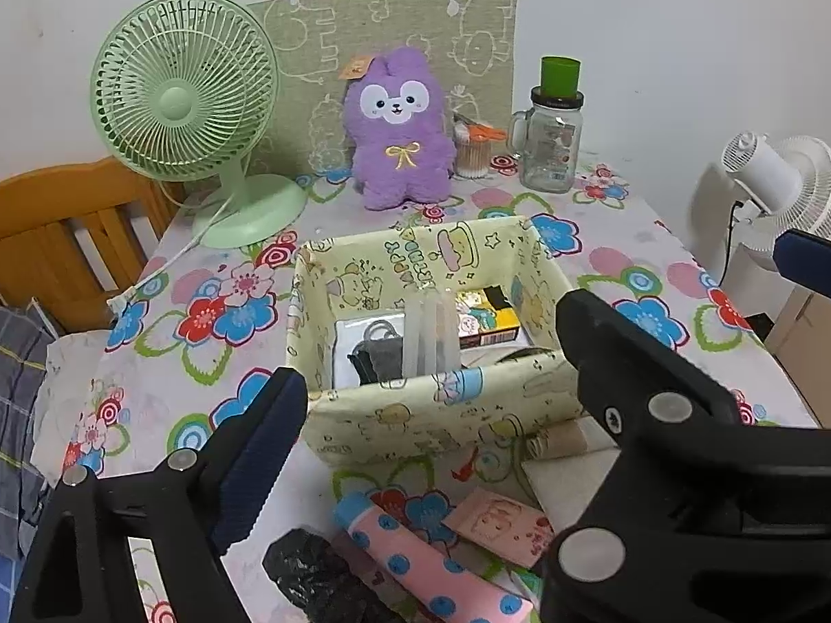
**If this photo were turned upside down, would the green desk fan at (184, 76) show up to the right or left of the purple plush at (395, 107)?**
right

**Trimming a strip off just one side edge, which side, right or left, would you crop to cut out the green desk fan at (184, 76) but keep the purple plush at (395, 107)?**
left

**If a robot that mixes up left and right were told to grab the one on the left in this view, which of the white fan at (796, 182) or the green lid at (559, 70) would it grab?**
the white fan

**Would the white fan at (796, 182) have to move leftward in the image to sit directly above or below the green lid at (559, 70)?**
yes

**Assuming they are the same real size, which would fill more of this camera's frame, the green lid at (559, 70) or the green desk fan at (184, 76)?**
the green desk fan

